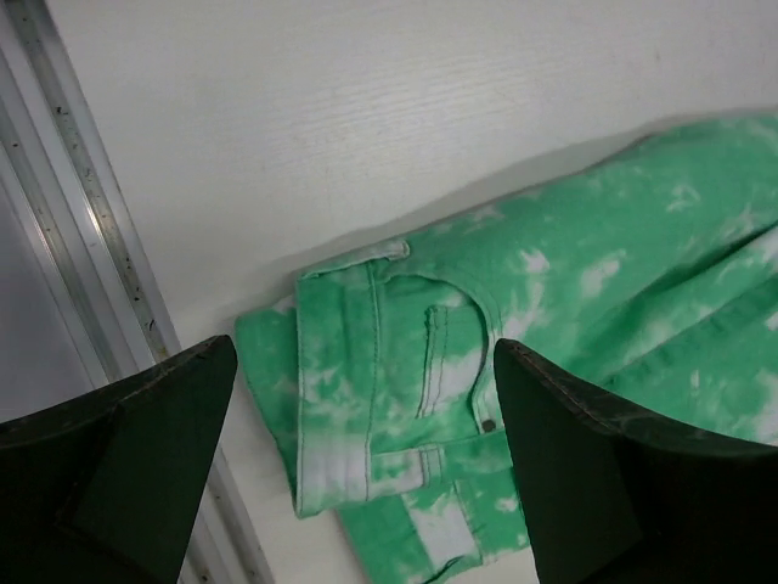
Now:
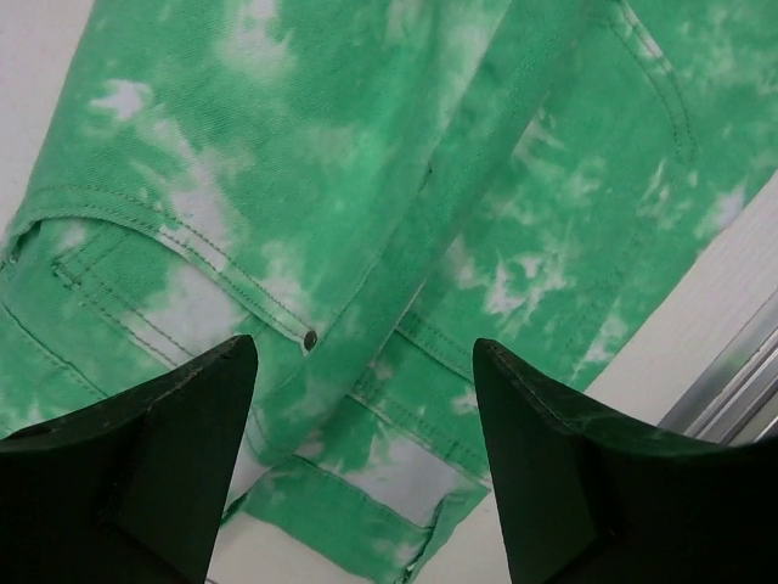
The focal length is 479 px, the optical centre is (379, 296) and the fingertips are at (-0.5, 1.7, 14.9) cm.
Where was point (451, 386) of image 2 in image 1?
[507, 491]
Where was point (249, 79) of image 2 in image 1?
[581, 292]
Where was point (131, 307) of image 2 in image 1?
[444, 355]
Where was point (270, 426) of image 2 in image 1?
[447, 464]
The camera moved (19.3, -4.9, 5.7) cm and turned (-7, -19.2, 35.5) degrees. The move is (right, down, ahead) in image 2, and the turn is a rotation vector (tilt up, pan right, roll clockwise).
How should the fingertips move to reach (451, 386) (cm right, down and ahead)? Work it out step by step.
In image 1: (507, 491)
Lens distortion: small
Without the rotation = (507, 491) rotated by (7, 19.2, -35.5) degrees = (780, 280)
Disparity in x = 780 - 451 = 329 px
Pixels from centre = 780 - 379 = 401 px
Depth = (focal length · move right - pixels from centre · move ahead) / disparity = (479 · 19.3 - 401 · 5.7) / 329 = (9244.7 - 2285.7) / 329 = 6959 / 329 = 21.2 cm
Right of the camera = (x - centre x) · depth / focal length = (451 - 379) · 21.2 / 479 = 3.2 cm
Down from the camera = (y - centre y) · depth / focal length = (386 - 296) · 21.2 / 479 = 4.0 cm
Offset = (right, down, depth) - fingertips = (3.2, 4.0, 21.2) - (-0.5, 1.7, 14.9) = (3.7, 2.3, 6.3) cm
Between the fingers? no
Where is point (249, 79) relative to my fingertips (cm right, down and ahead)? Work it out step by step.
In image 1: (581, 292)
Lens distortion: small
Without the rotation = (581, 292) rotated by (7, 19.2, -35.5) degrees = (733, 25)
Disparity in x = 733 - 249 = 484 px
Pixels from centre = 733 - 379 = 354 px
Depth = (focal length · move right - pixels from centre · move ahead) / disparity = (479 · 19.3 - 354 · 5.7) / 484 = (9244.7 - 2017.8) / 484 = 7226.9 / 484 = 14.9 cm
Right of the camera = (x - centre x) · depth / focal length = (249 - 379) · 14.9 / 479 = -4.0 cm
Down from the camera = (y - centre y) · depth / focal length = (79 - 296) · 14.9 / 479 = -6.8 cm
Offset = (right, down, depth) - fingertips = (-4.0, -6.8, 14.9) - (-0.5, 1.7, 14.9) = (-3.5, -8.5, 0.0) cm
Between the fingers? no
